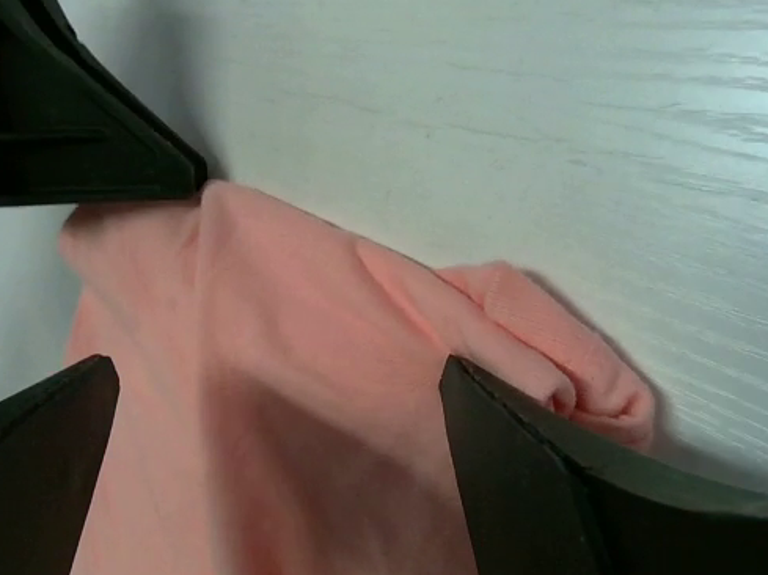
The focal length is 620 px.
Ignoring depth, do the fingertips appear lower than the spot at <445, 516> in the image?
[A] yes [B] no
[B]
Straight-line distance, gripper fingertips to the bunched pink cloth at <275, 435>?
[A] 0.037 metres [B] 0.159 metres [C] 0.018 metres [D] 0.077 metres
[A]
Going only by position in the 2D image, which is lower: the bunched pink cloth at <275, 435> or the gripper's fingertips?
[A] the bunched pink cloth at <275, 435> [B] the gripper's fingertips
[A]
